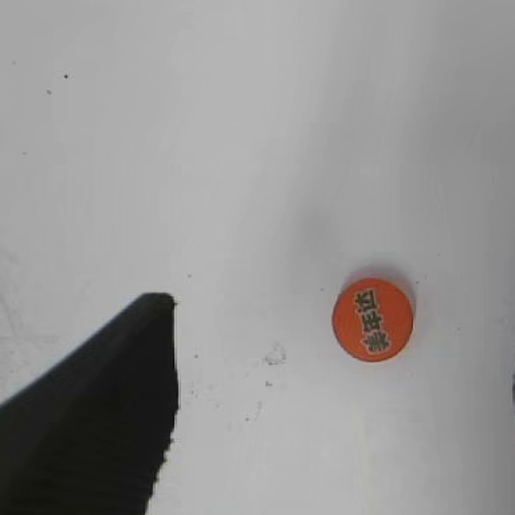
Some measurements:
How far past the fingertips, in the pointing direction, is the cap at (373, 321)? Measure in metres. 0.088 m
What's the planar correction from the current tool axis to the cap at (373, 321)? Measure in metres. right: 0.010 m, then down: 0.056 m
